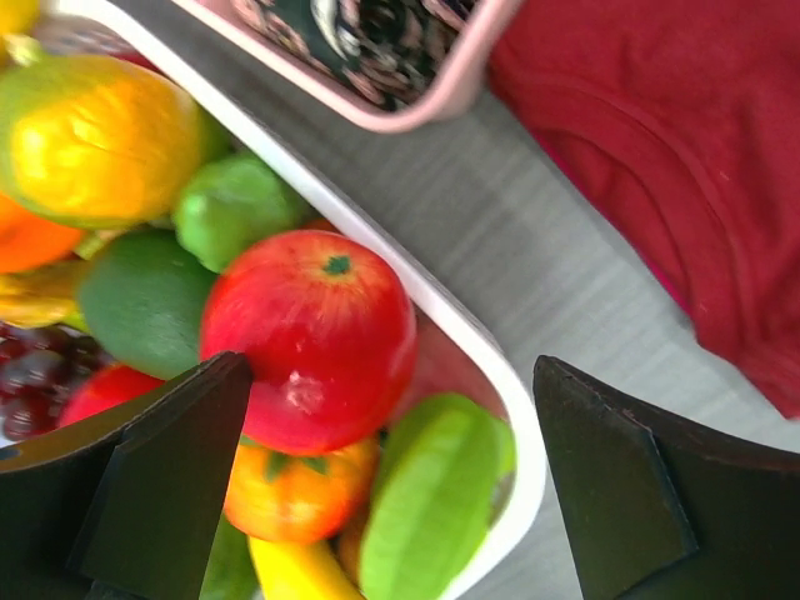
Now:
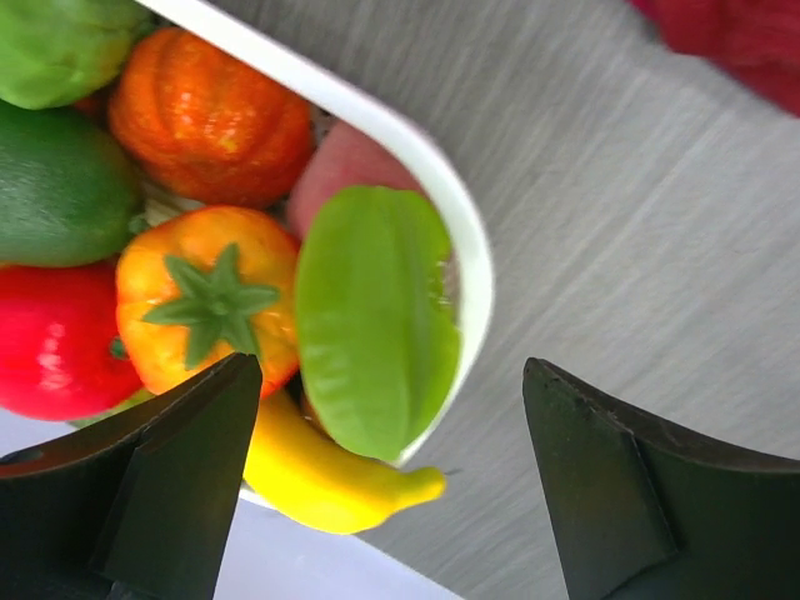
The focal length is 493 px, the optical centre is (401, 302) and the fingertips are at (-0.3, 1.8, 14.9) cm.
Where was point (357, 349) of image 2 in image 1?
[418, 529]
